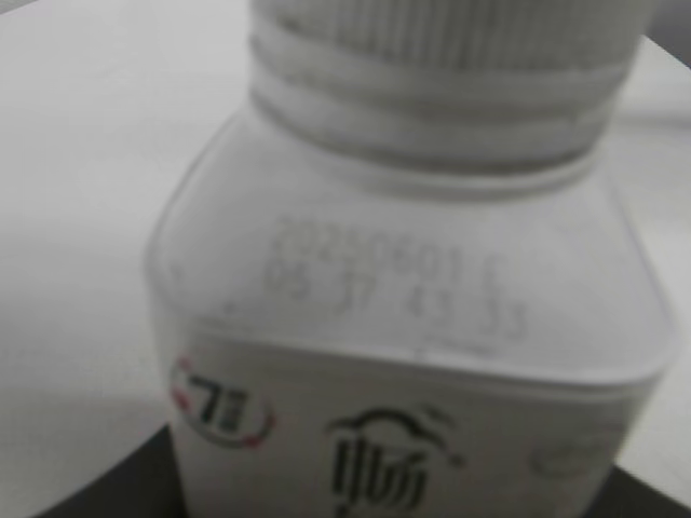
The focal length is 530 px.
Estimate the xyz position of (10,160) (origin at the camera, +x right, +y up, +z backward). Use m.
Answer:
(-0.153, 0.037, -0.245)

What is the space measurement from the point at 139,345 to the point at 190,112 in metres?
0.19

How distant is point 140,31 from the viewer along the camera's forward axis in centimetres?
42.7

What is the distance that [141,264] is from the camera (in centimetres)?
18.6

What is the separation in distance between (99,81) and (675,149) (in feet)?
1.14

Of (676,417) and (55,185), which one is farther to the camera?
(55,185)

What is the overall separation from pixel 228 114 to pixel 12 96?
123mm

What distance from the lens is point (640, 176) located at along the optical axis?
0.28 metres

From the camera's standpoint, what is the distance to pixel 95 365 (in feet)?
0.47

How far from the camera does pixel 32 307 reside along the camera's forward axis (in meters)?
0.17

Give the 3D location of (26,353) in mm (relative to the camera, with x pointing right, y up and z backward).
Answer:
(-88, -31, -147)

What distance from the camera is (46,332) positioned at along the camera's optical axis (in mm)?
156

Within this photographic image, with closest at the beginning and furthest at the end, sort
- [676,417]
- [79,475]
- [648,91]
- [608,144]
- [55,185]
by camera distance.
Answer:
[79,475]
[676,417]
[55,185]
[608,144]
[648,91]

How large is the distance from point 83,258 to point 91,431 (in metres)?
0.08

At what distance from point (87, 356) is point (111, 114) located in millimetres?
186

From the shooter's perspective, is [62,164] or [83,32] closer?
[62,164]

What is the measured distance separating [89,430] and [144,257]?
7.3 cm

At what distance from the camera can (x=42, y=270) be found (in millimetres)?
181

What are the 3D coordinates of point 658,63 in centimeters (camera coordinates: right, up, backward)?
(25.8, 14.8, -44.3)

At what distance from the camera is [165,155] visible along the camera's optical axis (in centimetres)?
26.0

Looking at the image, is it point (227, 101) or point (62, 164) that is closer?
point (62, 164)

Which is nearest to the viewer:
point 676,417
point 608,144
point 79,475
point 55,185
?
point 79,475

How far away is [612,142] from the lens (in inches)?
12.27
